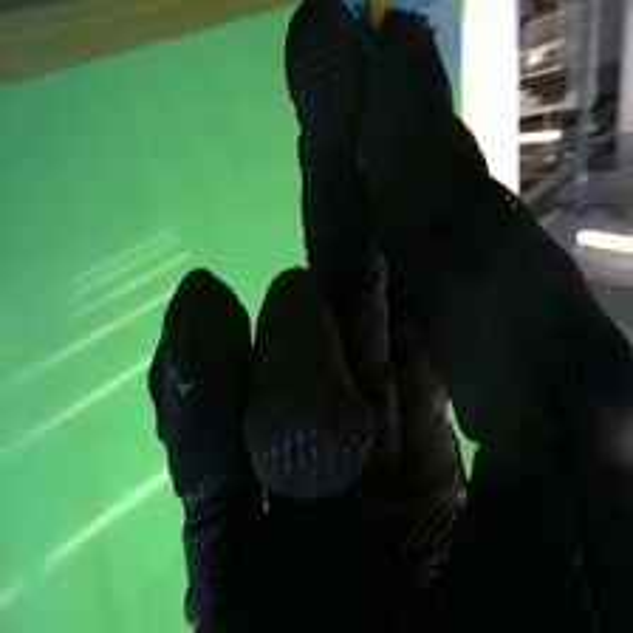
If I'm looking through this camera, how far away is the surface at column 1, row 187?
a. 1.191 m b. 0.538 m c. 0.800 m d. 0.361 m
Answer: b
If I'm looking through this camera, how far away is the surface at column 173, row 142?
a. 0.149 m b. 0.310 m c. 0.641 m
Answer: c
